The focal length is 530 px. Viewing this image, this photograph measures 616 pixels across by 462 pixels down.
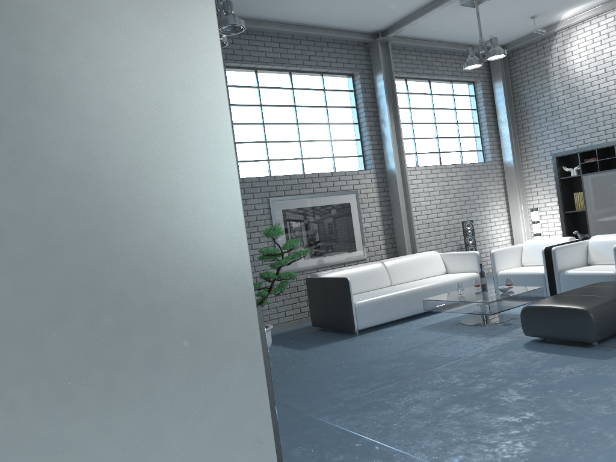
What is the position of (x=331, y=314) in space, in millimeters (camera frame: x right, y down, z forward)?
(270, 970, 6212)

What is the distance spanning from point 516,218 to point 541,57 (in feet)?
9.09

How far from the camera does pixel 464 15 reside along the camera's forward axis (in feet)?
25.2

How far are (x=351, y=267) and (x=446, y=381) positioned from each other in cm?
298

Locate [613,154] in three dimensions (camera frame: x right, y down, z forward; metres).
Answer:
(4.61, -1.16, 8.04)

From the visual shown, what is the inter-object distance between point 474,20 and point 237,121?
3.90 m

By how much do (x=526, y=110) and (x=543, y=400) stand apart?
7299 mm

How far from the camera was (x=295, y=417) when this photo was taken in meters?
3.57

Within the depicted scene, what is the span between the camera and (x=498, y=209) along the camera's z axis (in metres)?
9.53

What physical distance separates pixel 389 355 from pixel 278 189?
3.01 m

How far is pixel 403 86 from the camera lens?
8.75 m

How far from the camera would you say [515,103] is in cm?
956

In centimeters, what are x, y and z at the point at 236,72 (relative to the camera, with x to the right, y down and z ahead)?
(-95, -211, 709)

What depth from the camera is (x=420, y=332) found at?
5.64 metres

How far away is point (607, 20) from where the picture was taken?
26.6 feet

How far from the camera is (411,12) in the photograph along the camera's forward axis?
24.0 ft

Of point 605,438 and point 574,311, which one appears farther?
point 574,311

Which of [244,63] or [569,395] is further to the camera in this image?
[244,63]

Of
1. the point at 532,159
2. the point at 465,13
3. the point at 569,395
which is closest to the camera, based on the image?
the point at 569,395

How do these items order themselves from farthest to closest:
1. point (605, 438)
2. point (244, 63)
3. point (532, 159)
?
point (532, 159) > point (244, 63) > point (605, 438)

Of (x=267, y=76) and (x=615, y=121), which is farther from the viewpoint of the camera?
(x=615, y=121)

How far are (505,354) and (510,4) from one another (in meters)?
5.35

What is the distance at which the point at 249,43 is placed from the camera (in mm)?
6999
